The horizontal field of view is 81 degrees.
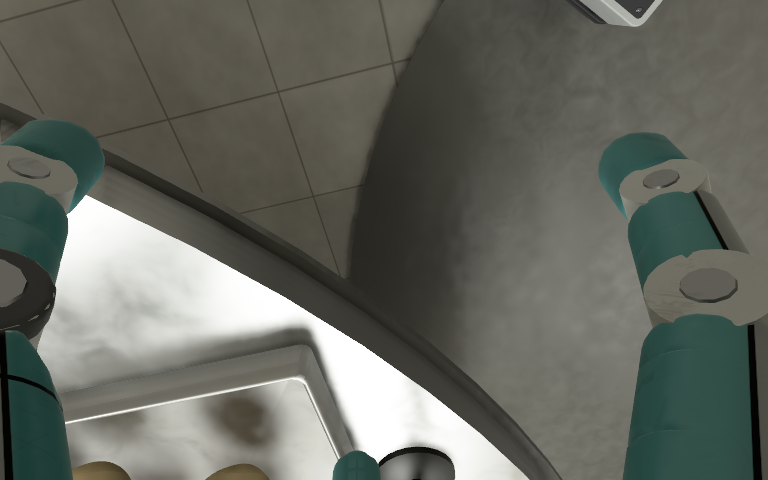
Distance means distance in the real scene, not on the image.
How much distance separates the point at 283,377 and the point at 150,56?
39.78 inches

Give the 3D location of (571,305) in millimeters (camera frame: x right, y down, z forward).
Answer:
(630, 220, 1510)

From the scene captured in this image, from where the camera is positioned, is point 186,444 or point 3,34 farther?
point 3,34

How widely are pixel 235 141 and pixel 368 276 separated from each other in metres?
0.56

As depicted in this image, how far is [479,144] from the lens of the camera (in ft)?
4.02

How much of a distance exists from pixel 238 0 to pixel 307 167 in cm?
42.8

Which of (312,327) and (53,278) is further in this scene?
(312,327)

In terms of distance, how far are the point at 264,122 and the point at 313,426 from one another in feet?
2.91

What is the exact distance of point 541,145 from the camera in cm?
123.2

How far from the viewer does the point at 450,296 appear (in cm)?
147.1

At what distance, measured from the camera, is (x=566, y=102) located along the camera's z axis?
117.8 cm

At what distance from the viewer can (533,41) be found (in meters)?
1.10

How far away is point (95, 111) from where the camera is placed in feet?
3.78

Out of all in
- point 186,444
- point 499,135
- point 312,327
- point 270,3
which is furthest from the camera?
point 499,135

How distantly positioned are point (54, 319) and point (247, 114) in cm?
85.0

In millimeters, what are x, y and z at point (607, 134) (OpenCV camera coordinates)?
(609, -287, 1225)

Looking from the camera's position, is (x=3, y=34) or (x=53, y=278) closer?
(x=53, y=278)

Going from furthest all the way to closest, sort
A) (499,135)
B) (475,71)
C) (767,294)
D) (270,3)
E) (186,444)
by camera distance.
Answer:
(499,135), (475,71), (270,3), (186,444), (767,294)

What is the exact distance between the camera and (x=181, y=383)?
437 millimetres

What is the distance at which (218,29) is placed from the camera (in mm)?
1072

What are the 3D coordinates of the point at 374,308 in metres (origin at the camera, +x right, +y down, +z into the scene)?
(-0.011, 0.077, 0.503)

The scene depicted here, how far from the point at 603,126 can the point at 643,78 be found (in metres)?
0.14

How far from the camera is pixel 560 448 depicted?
6.170 ft
